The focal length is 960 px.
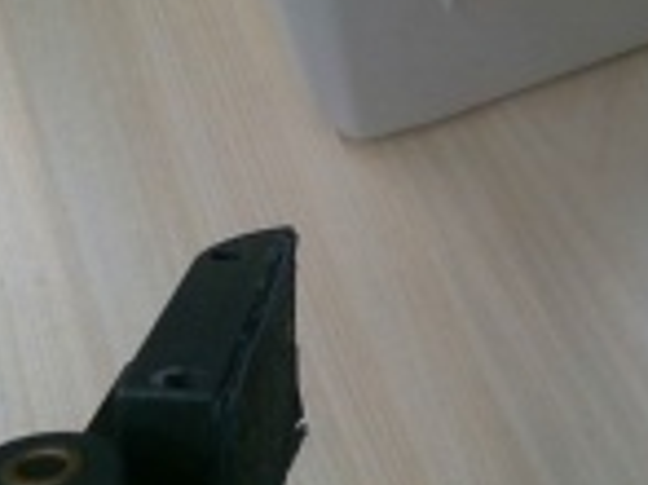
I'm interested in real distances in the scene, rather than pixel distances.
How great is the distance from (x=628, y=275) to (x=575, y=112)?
0.149ft

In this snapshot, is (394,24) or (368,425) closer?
(394,24)

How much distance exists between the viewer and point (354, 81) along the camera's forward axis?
209 mm

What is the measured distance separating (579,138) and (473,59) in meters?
0.046

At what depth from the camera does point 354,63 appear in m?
0.201

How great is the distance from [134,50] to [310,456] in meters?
0.118

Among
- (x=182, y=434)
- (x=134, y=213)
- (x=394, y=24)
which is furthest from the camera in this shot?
(x=134, y=213)

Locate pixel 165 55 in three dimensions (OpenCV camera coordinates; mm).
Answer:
(-42, -50, 260)

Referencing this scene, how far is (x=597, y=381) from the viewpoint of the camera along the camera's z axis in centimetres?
22.4

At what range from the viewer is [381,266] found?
23.7cm

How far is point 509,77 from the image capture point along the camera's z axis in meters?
0.229

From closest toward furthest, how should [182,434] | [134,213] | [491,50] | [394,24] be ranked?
1. [182,434]
2. [394,24]
3. [491,50]
4. [134,213]

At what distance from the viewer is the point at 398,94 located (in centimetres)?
22.0

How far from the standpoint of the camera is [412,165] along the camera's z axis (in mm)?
245

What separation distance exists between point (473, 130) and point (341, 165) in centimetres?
3.5

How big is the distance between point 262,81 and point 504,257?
7.9 cm

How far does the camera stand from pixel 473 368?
22.8 centimetres

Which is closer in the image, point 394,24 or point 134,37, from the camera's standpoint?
point 394,24

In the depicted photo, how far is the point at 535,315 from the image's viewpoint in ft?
0.756

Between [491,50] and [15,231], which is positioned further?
[15,231]

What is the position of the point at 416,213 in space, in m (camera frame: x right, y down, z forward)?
(0.024, -0.007, 0.241)

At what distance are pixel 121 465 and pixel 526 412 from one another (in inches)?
6.55

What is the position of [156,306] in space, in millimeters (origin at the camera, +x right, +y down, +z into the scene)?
(-41, 16, 240)
